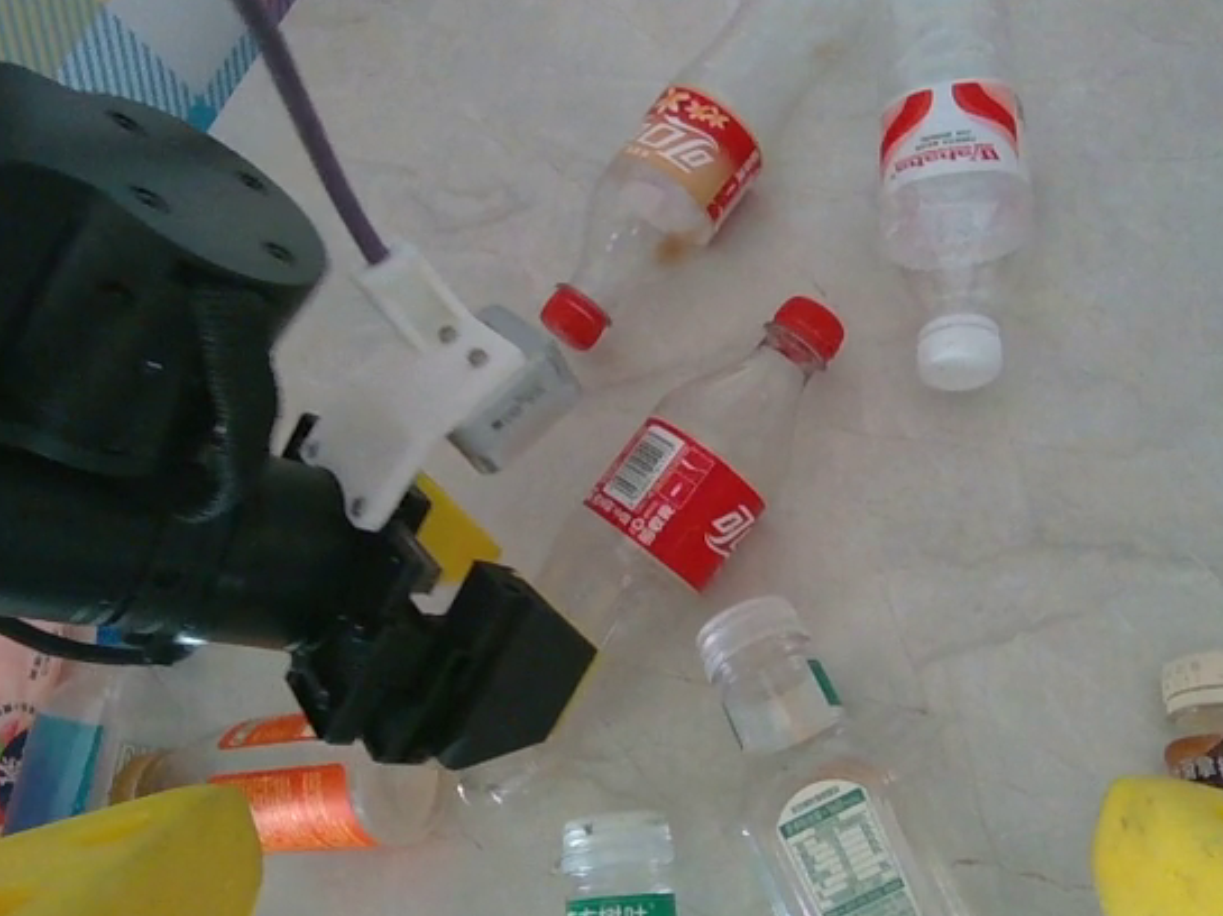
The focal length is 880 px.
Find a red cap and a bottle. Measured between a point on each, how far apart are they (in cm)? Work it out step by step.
Red cap: at (575, 322), depth ≈ 41.3 cm
Bottle: at (954, 194), depth ≈ 34.8 cm
Offset in the image plane ≈ 16.1 cm
Depth offset = 41.3 − 34.8 = 6.5 cm
Distance = √(offset in the image plane² + depth offset²) = √(16.1² + 6.5²) = 17.4 cm
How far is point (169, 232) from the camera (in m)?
0.164
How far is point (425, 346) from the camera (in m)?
0.249
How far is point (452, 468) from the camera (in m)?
0.457
